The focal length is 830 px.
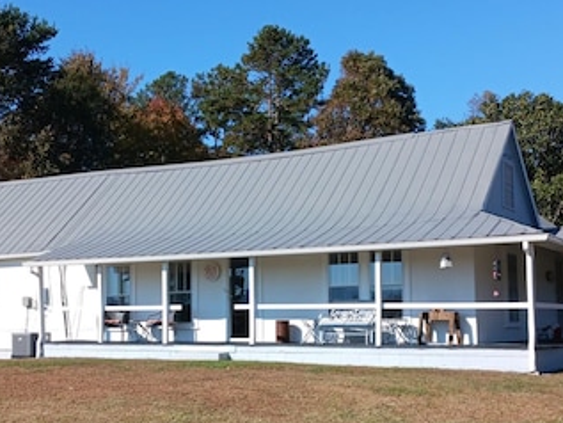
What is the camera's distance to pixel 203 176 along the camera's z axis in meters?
22.6

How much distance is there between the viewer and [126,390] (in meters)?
11.7

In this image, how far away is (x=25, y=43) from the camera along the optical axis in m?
35.0

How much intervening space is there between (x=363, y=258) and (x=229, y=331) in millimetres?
3728

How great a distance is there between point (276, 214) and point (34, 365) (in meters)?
6.57

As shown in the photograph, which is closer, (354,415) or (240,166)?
(354,415)

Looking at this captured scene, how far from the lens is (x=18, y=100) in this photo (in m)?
34.4

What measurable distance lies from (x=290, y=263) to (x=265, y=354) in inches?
95.6

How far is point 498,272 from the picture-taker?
57.5ft

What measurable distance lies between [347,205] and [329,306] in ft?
10.4

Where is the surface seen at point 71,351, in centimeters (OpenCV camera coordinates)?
(-483, 320, 1878)

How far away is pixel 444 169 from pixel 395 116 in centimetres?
2261

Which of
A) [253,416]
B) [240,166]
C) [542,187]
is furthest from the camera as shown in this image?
[542,187]

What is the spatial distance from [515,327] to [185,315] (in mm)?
7639

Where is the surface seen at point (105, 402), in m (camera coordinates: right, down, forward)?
(-2.28, 2.46, 10.49)

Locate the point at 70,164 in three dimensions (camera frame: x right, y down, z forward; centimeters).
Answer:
(-885, -194, 3493)

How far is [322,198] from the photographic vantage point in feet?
64.5

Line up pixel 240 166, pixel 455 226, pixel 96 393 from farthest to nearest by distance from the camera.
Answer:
pixel 240 166
pixel 455 226
pixel 96 393

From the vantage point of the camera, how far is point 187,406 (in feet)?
33.1

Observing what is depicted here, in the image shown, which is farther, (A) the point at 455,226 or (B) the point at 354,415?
(A) the point at 455,226

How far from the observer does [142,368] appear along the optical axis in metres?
14.9

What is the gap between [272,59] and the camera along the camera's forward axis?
46125 mm

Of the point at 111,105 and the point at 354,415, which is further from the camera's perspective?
the point at 111,105
